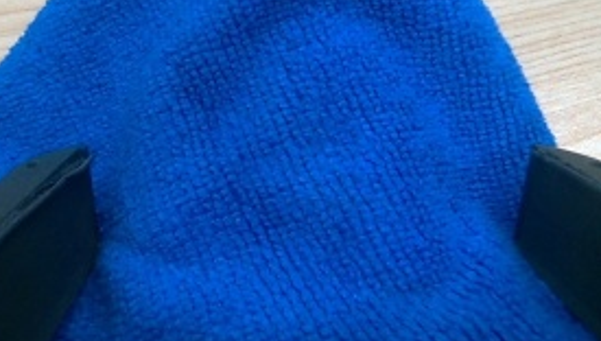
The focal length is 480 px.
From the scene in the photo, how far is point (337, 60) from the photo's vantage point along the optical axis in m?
0.096

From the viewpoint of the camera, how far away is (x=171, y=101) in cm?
9.0

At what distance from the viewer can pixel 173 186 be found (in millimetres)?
87

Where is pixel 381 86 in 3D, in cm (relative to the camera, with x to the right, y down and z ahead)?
(1.6, -1.7, 9.7)

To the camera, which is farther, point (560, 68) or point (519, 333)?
point (560, 68)

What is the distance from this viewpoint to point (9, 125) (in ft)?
0.303

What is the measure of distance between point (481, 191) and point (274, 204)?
1.66 inches

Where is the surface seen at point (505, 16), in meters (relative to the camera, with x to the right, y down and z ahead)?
(0.061, -0.046, 0.145)

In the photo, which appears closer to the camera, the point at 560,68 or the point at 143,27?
the point at 143,27

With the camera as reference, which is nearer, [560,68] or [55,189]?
[55,189]

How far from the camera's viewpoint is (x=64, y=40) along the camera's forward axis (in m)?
0.094

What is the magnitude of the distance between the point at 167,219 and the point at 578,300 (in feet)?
0.225

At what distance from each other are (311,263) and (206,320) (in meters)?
0.020

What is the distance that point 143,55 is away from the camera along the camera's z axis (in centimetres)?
9.5

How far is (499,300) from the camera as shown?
3.32 inches

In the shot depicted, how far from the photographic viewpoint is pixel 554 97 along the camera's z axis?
133 mm

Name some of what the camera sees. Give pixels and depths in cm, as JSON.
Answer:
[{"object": "blue cloth", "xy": [296, 116], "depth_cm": 9.3}]
